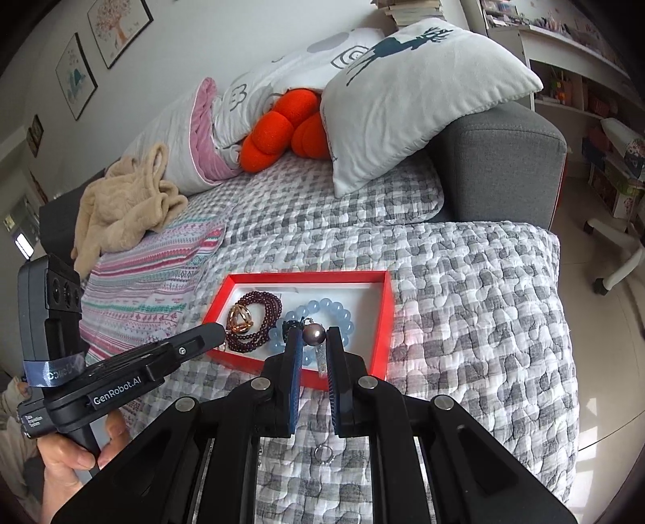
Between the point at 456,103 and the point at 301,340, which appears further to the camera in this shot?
the point at 456,103

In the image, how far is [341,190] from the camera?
1.417 feet

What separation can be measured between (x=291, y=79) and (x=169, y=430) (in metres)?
0.827

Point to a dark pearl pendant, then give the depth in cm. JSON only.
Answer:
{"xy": [313, 333], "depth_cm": 12.2}

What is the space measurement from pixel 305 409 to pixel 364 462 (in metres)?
0.073

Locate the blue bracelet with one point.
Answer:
(335, 310)

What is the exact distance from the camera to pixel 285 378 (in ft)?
0.273

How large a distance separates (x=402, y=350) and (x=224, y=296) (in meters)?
0.198

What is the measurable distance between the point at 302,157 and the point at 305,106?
15.8cm

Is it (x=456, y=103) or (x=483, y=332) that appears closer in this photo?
(x=483, y=332)

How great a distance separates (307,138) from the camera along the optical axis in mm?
564

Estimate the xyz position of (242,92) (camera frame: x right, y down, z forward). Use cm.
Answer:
(-26.5, -65.3, 69.5)

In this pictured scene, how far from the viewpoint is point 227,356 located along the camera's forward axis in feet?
0.684

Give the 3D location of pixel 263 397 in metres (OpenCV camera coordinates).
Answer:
(-0.017, 0.041, 0.073)

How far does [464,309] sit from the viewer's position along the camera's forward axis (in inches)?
8.26

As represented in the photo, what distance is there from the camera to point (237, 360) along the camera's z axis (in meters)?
0.213

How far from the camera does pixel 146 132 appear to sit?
2.922ft

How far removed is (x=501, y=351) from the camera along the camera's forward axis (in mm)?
165
